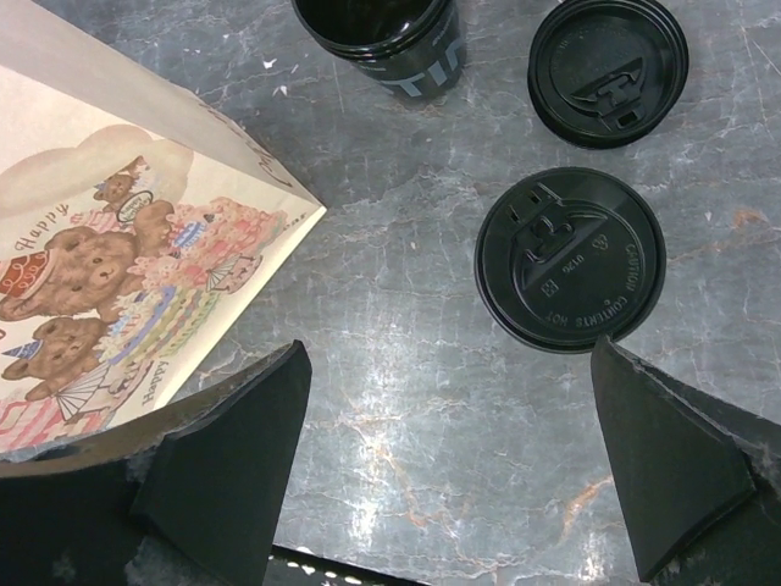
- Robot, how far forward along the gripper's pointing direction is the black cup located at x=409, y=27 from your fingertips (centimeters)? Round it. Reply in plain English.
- 19 centimetres in the pointing direction.
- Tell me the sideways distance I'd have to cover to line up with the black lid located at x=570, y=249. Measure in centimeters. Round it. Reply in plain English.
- About 6 centimetres right.
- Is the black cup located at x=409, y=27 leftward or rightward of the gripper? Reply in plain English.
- Looks like left.
